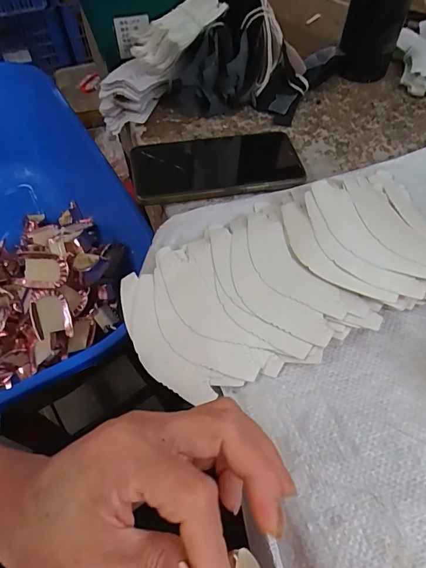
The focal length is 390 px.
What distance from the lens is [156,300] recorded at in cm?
31.2

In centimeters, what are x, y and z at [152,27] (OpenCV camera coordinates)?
(-6.5, -27.6, 42.3)

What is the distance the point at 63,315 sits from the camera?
43.2 cm

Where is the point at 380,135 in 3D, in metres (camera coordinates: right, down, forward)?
(0.185, -0.164, 0.435)

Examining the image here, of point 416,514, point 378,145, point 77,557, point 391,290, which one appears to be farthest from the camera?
point 378,145

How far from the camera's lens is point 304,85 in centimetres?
47.2

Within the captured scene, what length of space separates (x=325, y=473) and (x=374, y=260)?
0.154 metres

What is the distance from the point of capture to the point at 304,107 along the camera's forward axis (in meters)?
0.462

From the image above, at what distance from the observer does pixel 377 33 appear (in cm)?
45.7

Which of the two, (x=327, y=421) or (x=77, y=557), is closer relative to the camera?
(x=77, y=557)

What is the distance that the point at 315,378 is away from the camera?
0.272m

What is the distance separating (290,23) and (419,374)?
1.820ft

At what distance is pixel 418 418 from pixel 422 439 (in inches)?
0.54

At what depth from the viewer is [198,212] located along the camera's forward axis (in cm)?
35.7

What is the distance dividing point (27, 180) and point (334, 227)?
0.648 meters

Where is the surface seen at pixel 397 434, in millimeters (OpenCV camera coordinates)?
(118, 96, 251)

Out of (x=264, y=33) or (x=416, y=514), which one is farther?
(x=264, y=33)

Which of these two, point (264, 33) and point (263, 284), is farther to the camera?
point (264, 33)

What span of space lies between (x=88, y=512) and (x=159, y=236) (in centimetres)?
23.9

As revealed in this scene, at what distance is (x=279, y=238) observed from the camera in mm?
321

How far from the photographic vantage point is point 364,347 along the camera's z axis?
288 millimetres

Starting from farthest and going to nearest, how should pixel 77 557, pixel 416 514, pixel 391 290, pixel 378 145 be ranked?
pixel 378 145 > pixel 391 290 > pixel 416 514 > pixel 77 557

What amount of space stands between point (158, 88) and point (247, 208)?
21.2 cm
